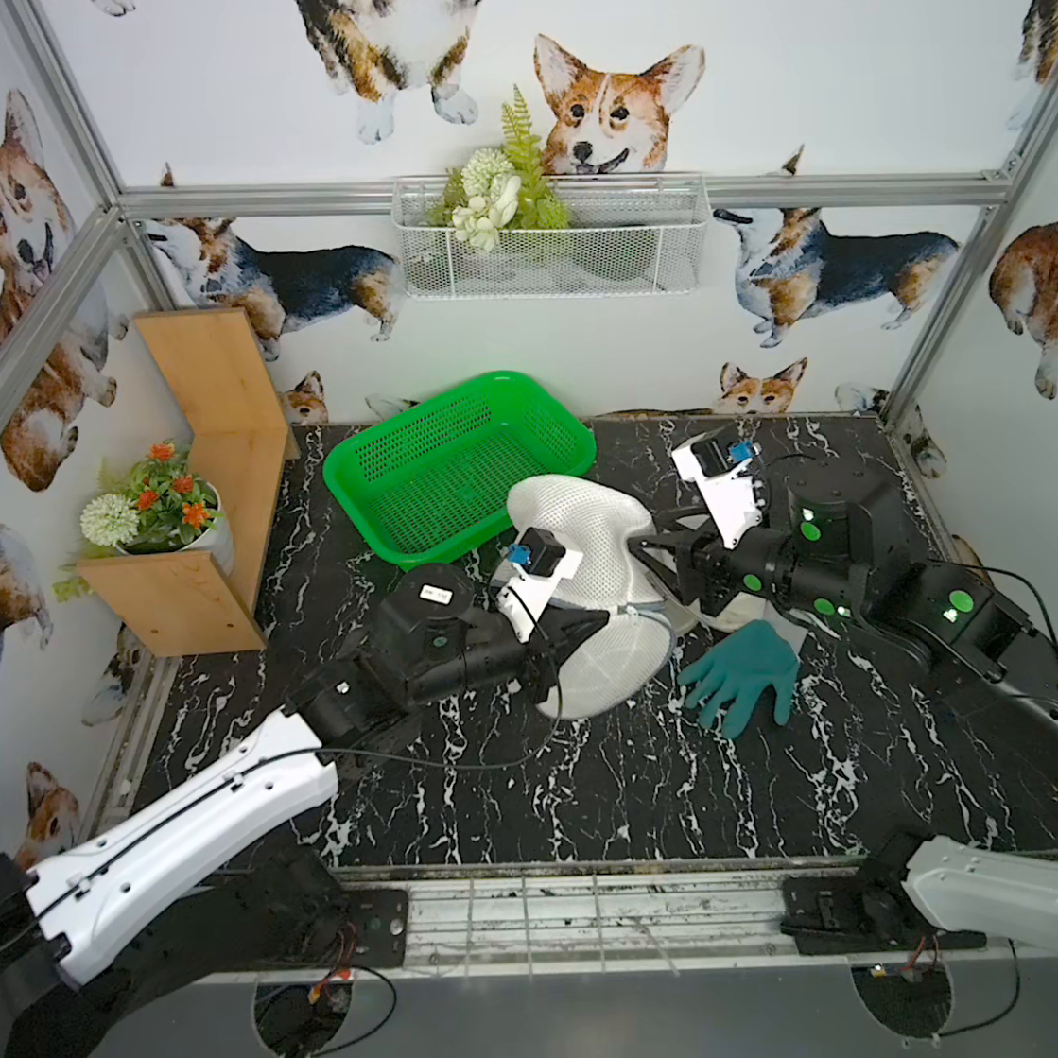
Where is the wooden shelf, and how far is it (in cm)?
(178, 603), 85.3 cm
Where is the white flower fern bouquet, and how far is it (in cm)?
(491, 195), 81.0 cm
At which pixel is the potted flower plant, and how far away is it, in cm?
(162, 505), 84.0 cm
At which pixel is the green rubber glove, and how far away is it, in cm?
(754, 656), 94.5 cm
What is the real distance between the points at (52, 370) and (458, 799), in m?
0.693
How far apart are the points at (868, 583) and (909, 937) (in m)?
0.443
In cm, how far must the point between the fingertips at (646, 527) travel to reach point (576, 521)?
6.8
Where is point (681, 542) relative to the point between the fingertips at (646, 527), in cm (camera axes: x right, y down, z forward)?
1.4, 0.7, -8.9
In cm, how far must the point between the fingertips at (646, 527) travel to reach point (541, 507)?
10.1
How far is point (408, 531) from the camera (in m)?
1.084
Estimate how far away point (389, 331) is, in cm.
113.4
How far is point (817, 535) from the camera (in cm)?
49.7
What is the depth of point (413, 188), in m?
0.934
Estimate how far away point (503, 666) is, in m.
0.599
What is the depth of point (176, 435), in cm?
112.5
